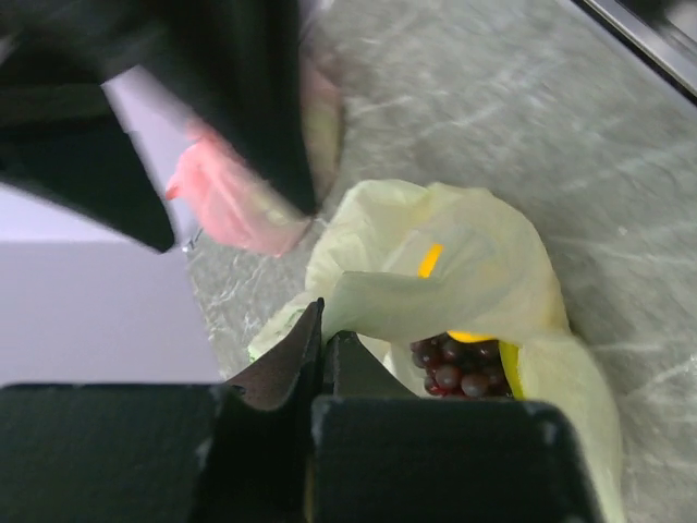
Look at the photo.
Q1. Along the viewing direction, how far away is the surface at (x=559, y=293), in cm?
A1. Approximately 32.4 centimetres

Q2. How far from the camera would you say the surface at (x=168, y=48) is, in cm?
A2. Approximately 9.2 centimetres

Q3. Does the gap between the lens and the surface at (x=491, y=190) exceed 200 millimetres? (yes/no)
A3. Yes

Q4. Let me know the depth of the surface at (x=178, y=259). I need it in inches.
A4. Approximately 33.5 inches

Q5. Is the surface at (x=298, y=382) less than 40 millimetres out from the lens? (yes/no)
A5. No

